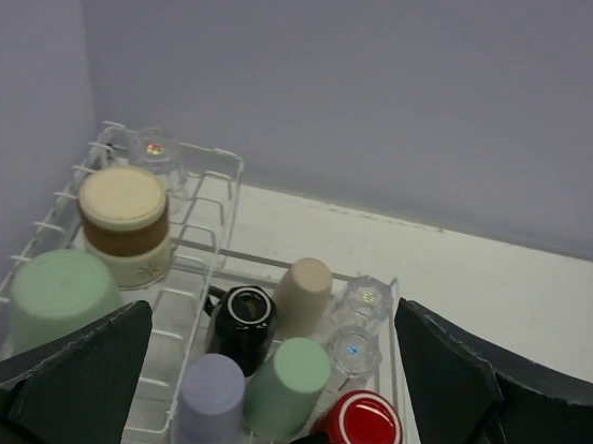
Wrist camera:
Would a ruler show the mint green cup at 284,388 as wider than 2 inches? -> yep
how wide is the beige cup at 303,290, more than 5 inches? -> nope
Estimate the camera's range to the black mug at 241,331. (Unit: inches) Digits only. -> 17.6
